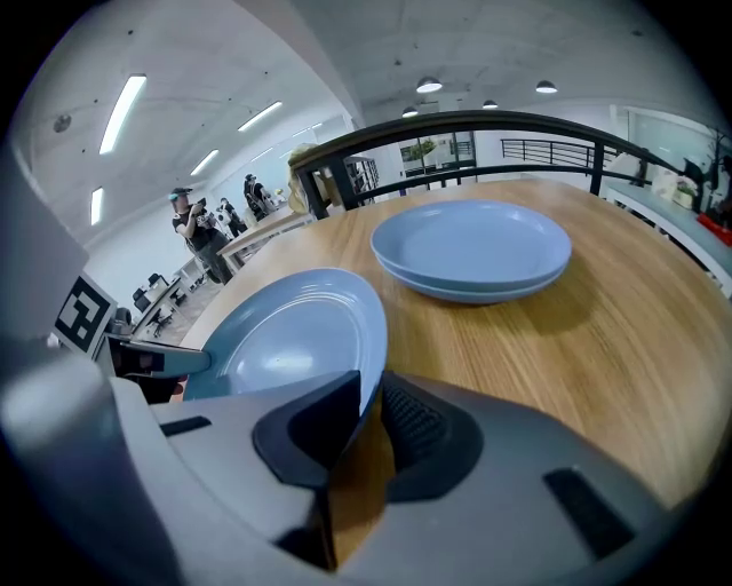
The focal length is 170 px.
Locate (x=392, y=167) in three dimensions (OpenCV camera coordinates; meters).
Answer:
(0.711, -4.286, 5.340)

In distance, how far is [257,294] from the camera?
221mm

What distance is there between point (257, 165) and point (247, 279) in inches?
219.71

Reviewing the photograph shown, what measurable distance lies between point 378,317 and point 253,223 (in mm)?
1844

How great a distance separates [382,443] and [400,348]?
3.03 inches

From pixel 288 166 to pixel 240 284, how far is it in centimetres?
52.1

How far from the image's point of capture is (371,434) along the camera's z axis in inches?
3.94

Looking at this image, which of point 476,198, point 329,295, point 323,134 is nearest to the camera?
point 329,295

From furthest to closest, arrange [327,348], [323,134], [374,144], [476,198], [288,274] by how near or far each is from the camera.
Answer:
[323,134]
[374,144]
[476,198]
[288,274]
[327,348]

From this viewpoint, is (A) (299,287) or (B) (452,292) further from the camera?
(A) (299,287)

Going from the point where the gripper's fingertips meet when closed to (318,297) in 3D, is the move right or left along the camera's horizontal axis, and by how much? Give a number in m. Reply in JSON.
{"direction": "left", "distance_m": 0.061}

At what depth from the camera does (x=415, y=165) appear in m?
5.34

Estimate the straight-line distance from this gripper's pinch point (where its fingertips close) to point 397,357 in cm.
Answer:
4.6

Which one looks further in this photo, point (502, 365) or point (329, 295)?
point (329, 295)

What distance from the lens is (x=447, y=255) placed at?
218 mm

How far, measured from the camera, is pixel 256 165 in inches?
144.80

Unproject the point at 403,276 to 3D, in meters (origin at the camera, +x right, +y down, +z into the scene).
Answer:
(0.029, -0.012, 0.162)

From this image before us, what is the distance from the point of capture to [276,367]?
0.16 metres

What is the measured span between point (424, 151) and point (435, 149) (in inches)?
15.48

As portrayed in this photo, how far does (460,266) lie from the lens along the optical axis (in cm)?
19.8

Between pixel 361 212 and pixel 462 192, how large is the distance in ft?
1.01

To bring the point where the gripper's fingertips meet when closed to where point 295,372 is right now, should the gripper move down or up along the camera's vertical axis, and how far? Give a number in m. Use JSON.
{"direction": "down", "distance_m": 0.032}

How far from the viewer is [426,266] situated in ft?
0.70

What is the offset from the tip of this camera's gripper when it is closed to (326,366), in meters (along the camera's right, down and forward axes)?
(-0.037, 0.021, 0.045)

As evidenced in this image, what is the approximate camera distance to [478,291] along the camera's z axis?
121 millimetres

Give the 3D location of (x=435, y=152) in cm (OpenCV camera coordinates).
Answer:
(221.8, -484.1, 499.1)

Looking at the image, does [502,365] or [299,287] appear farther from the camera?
[299,287]
